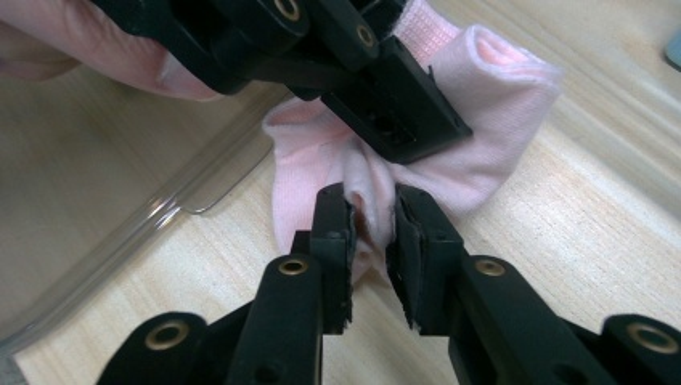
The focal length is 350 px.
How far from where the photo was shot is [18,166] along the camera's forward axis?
0.145 meters

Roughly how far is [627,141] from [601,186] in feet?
0.063

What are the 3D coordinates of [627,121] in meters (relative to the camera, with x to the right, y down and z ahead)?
(0.101, -0.025, 0.122)

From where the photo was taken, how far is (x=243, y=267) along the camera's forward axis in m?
0.124

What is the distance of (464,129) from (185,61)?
0.218 ft

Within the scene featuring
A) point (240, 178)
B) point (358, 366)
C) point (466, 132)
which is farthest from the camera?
point (240, 178)

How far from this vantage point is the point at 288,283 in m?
0.062

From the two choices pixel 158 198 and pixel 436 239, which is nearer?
pixel 436 239

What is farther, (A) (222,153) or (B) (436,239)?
(A) (222,153)

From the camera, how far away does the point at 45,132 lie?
0.147m

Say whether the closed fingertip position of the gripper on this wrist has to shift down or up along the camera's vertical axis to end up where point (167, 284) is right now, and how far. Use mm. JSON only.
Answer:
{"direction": "down", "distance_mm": 27}

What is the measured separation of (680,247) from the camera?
0.111m

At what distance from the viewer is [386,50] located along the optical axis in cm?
8.0

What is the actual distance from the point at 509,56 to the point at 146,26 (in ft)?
0.252

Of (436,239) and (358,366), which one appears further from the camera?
(358,366)

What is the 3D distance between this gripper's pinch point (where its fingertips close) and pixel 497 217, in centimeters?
4.6

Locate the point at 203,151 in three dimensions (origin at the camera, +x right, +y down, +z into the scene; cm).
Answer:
(-5.4, -1.6, 13.7)

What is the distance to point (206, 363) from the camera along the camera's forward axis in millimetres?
52

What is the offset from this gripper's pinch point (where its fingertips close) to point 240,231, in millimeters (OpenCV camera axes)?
(-45, 8, 15)

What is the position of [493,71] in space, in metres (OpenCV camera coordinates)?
(0.035, -0.028, 0.080)

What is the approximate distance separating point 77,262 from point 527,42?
191 millimetres

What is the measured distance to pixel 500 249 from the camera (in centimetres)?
11.7

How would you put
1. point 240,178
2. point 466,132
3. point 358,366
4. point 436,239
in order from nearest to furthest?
1. point 436,239
2. point 466,132
3. point 358,366
4. point 240,178

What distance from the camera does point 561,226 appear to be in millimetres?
116

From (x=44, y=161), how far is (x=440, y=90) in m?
0.159

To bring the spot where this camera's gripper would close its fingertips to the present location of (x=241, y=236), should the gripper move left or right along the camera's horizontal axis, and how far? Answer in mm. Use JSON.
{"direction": "left", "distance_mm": 45}

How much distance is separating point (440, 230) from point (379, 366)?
0.211 ft
